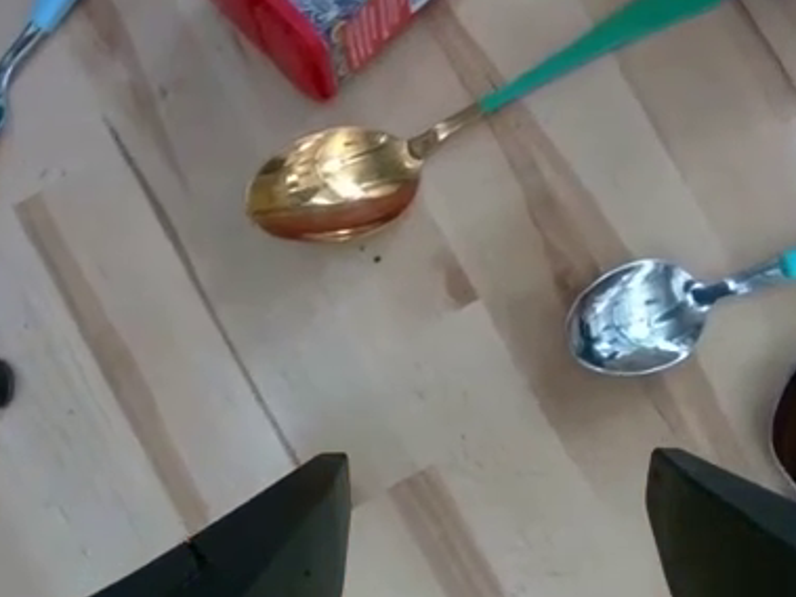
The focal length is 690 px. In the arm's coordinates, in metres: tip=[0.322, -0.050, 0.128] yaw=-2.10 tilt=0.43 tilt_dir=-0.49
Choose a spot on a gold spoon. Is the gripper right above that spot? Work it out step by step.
Gold spoon: pixel (330, 188)
Spot straight below the gripper: (485, 452)
Error right in the picture ≈ -0.051 m
Error up in the picture ≈ 0.087 m
Picture right, in the arm's axes = (cos(yaw), sin(yaw)) = (cos(-2.10), sin(-2.10)) = (-0.505, -0.863)
Picture up, in the arm's axes = (-sin(yaw), cos(yaw)) = (0.863, -0.505)
Move = error right · picture right + error up · picture up = -0.051 · (-0.505, -0.863) + 0.087 · (0.863, -0.505) = (0.101, 0.000) m
Goal = tip + move = (0.322, -0.050) + (0.101, 0.000) = (0.423, -0.050) m
Distance to move = √(0.101² + 0.000²) = 0.101 m
Lined up (within 0.02 m)? 0.101 ≥ 0.02, so no
